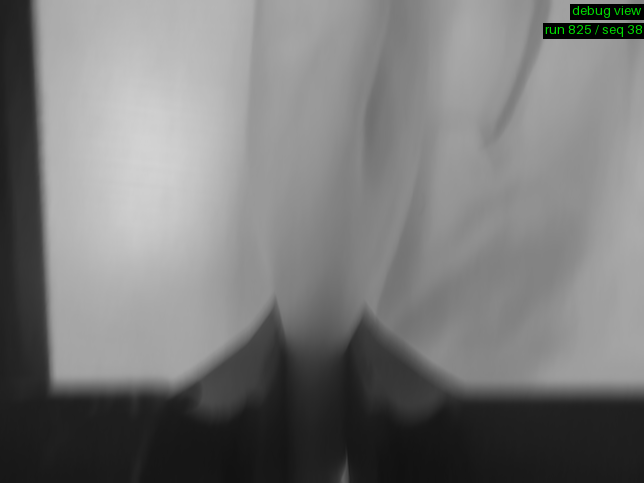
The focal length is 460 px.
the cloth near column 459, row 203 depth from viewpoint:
18 cm.
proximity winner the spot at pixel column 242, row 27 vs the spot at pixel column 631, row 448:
The spot at pixel column 631, row 448.
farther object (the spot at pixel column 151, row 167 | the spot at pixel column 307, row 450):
The spot at pixel column 151, row 167.
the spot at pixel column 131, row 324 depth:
20 cm.
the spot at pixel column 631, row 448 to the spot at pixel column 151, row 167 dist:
19 cm.
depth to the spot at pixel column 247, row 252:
20 cm.
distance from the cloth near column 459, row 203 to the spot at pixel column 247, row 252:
9 cm.
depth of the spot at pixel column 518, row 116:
18 cm.
